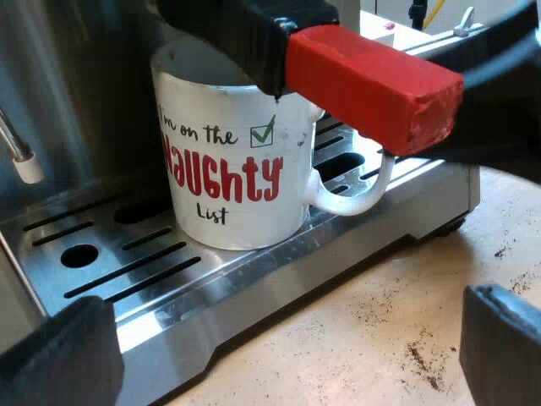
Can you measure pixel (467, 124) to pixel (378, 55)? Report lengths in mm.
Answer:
Looks like 104 mm.
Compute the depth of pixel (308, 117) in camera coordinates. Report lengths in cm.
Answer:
Close to 24.3 cm.
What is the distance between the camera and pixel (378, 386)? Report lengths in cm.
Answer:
I'd estimate 27.6 cm.
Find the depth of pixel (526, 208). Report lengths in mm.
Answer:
It's about 406 mm away.
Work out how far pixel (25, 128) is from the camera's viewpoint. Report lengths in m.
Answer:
About 0.281 m from the camera.
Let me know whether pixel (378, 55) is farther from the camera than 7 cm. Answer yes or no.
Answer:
yes
